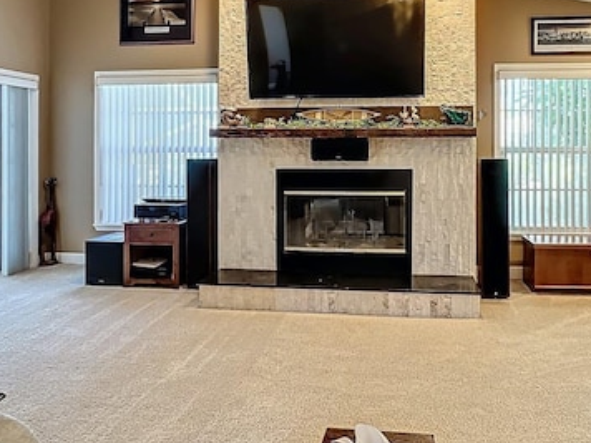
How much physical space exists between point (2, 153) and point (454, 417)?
5.12m

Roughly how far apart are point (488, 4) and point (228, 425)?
4.36m

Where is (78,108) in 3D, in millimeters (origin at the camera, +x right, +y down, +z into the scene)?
(-2357, -1282, 5915)

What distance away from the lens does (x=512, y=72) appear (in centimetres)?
472

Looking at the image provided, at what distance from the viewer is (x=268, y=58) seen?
14.5 ft

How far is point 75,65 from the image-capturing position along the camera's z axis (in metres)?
5.84

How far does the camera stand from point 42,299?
4.83 metres

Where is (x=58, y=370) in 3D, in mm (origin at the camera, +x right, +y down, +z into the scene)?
(-1342, 837, 3344)

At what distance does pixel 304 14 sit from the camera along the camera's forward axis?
427 centimetres

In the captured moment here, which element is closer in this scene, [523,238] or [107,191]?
[523,238]

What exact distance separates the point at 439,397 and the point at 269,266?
226cm

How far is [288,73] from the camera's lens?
4396 millimetres

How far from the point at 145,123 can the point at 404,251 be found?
313 cm

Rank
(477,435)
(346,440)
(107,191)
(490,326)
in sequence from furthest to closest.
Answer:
(107,191) > (490,326) > (477,435) > (346,440)

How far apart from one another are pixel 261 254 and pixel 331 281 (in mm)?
750

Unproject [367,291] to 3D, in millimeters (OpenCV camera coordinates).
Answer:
(592, 535, 4132)

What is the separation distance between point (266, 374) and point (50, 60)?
15.1 feet

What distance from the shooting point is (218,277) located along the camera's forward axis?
4582 mm

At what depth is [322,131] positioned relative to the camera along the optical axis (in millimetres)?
4226

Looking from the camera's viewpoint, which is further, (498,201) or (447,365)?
(498,201)

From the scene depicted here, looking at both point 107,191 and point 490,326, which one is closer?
point 490,326

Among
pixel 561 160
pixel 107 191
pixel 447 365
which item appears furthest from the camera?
pixel 107 191

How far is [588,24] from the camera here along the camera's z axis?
449cm
